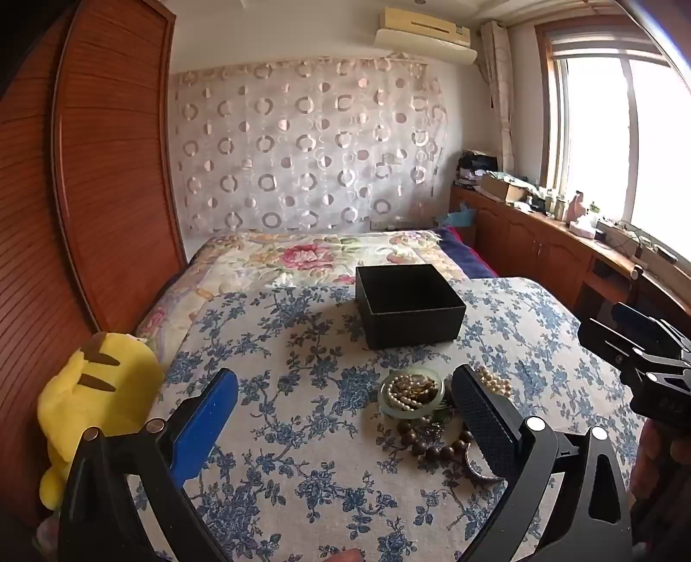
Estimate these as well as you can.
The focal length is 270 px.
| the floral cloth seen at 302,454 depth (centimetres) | 21 |
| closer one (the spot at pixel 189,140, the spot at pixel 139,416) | spot at pixel 139,416 |
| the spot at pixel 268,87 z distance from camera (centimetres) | 153 |
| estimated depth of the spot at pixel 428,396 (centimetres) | 25 |
